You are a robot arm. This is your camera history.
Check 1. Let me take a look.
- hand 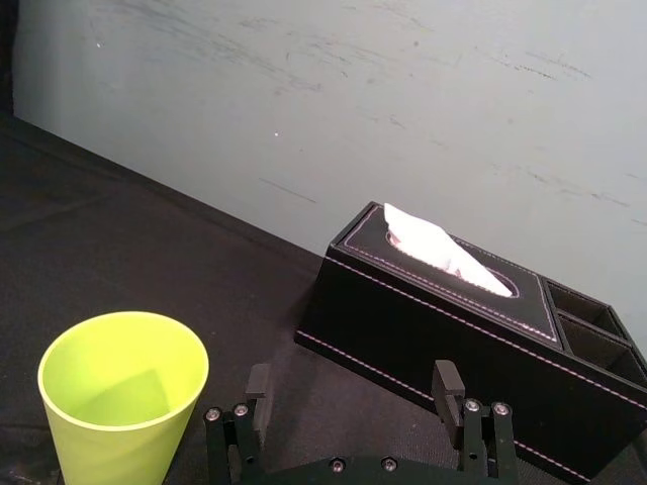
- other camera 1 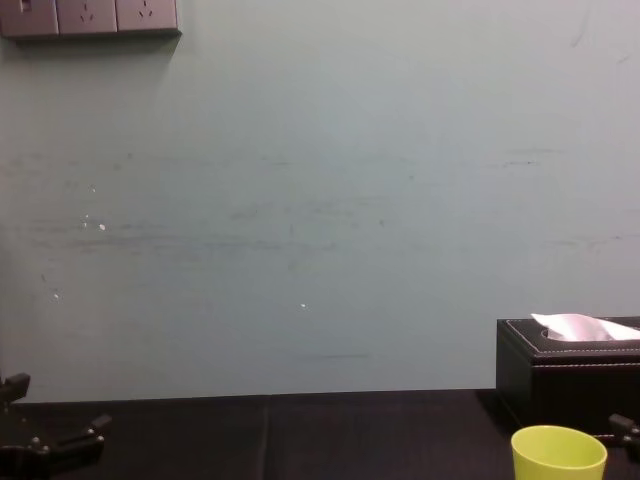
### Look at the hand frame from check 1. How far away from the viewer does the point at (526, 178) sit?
0.595 meters

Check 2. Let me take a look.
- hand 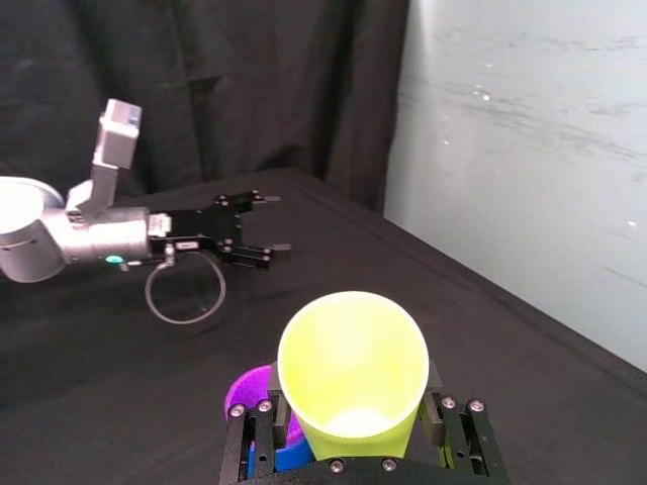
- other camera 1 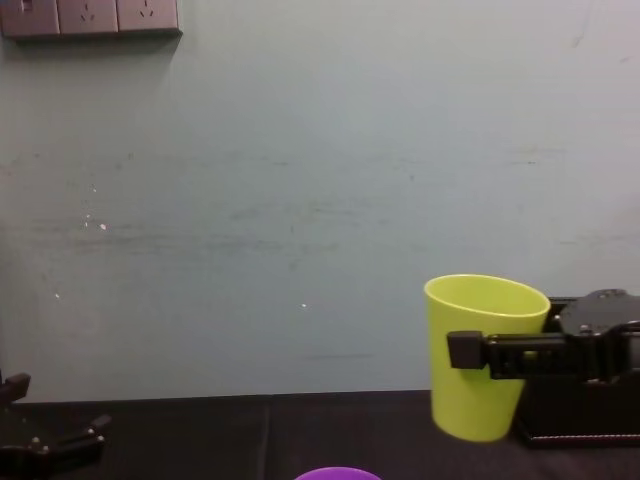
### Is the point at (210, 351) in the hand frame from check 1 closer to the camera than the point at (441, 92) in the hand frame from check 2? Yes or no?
Yes

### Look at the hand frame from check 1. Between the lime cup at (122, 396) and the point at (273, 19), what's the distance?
0.616 meters

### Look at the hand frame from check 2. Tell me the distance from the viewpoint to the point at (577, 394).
0.393 meters

